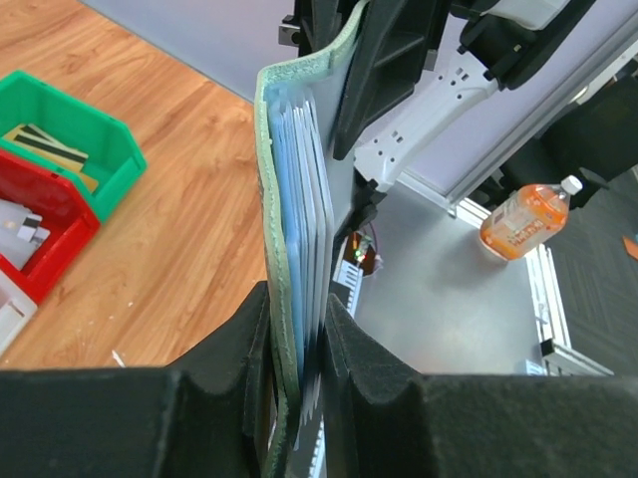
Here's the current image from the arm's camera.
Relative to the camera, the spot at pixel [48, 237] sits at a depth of 478 millimetres.
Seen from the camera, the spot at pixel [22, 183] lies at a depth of 454 millimetres.
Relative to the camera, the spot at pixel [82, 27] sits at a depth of 724 millimetres.
